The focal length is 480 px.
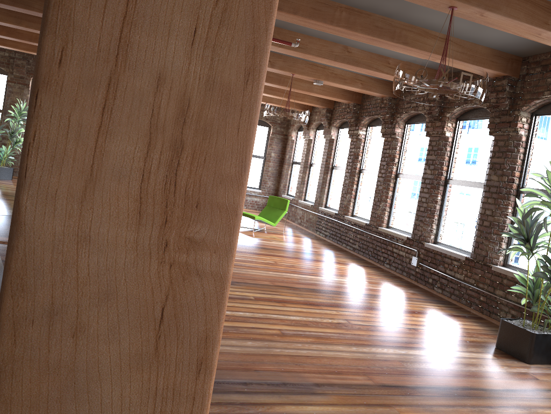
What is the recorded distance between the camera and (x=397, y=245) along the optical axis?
828cm

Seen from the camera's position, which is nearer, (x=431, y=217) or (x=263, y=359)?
(x=263, y=359)

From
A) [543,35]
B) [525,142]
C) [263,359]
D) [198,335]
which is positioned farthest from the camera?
[525,142]

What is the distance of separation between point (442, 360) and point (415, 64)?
262 cm

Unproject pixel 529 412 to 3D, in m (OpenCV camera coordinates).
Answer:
(1.87, 1.66, 3.50)

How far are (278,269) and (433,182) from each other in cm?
285

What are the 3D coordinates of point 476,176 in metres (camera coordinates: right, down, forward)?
(2.93, -0.13, 6.96)

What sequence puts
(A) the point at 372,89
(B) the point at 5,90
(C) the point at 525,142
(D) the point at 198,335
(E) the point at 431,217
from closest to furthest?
(D) the point at 198,335
(C) the point at 525,142
(E) the point at 431,217
(A) the point at 372,89
(B) the point at 5,90

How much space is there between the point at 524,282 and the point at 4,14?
8920 mm

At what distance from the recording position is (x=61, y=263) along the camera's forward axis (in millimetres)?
610

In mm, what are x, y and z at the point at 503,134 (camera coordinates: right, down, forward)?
(3026, -668, 6329)

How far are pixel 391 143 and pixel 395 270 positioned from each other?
239 centimetres

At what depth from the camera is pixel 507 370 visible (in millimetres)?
4323

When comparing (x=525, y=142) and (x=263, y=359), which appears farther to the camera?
(x=525, y=142)

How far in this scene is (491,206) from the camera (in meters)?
6.33

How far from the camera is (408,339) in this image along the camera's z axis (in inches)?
185

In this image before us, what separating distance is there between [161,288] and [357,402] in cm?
292

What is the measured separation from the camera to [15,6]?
6.98 metres

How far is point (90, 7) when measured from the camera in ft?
1.95

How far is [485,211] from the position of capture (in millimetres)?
6428

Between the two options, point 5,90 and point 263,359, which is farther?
point 5,90

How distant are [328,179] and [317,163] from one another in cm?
116

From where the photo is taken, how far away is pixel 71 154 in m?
0.60
